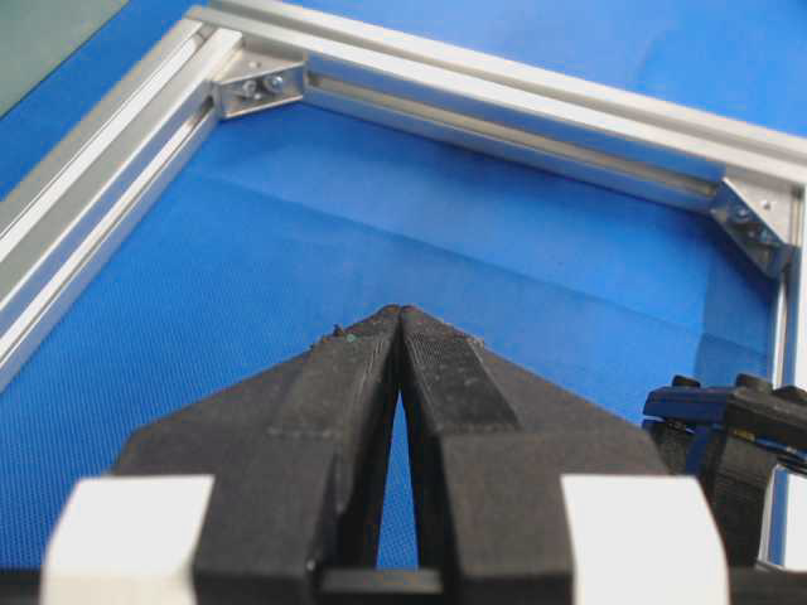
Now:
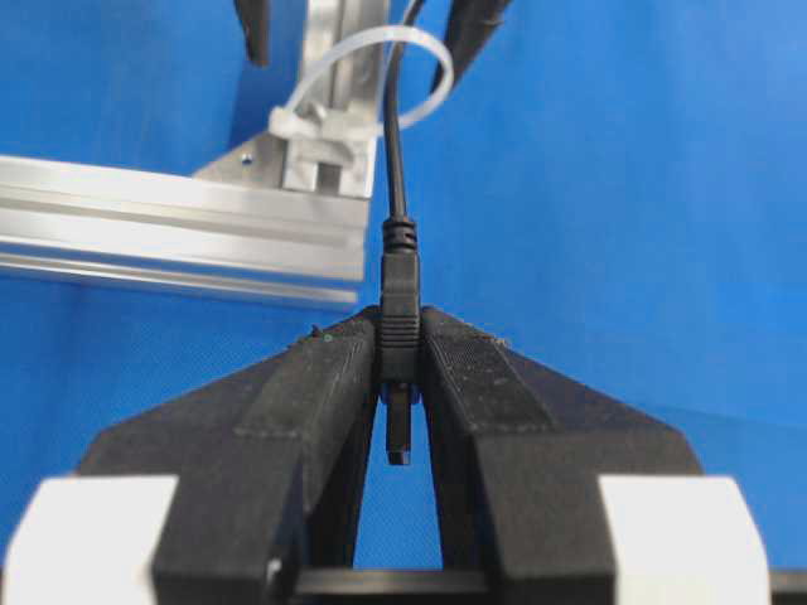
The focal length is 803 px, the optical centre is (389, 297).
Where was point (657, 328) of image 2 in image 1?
out of view
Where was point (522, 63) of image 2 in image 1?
out of view
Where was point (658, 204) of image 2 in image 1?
out of view
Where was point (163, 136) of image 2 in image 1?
out of view
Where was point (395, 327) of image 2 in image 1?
moved
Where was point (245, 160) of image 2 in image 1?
out of view
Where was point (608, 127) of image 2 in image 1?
out of view
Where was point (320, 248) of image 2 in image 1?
out of view
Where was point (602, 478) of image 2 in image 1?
on the gripper
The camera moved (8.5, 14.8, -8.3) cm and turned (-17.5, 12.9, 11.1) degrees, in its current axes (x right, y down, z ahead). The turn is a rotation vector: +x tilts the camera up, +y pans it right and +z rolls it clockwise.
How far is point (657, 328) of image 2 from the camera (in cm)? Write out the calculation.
In image 1: out of view, so can't triangulate
Depth by eye ~ 29.2 cm
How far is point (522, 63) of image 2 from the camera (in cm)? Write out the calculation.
In image 1: out of view, so can't triangulate
Depth by eye ~ 33.0 cm
